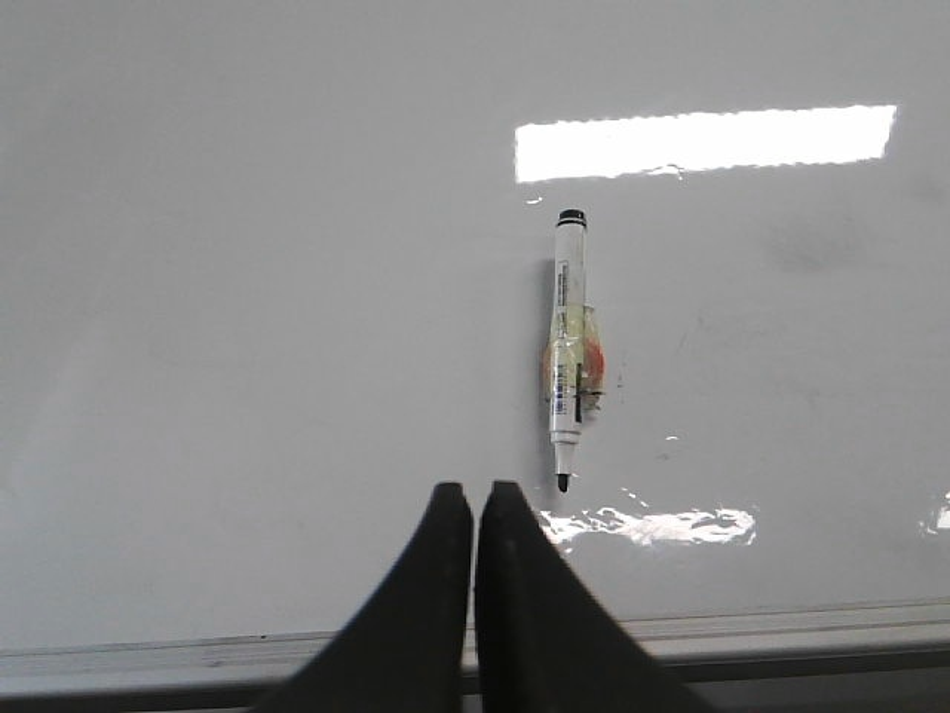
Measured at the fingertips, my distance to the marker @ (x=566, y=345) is 23.3 cm.
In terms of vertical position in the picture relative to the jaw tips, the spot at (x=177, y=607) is further down.
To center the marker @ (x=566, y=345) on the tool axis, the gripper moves 4.6 cm to the right and 5.7 cm down.
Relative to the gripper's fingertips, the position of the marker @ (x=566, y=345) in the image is higher.
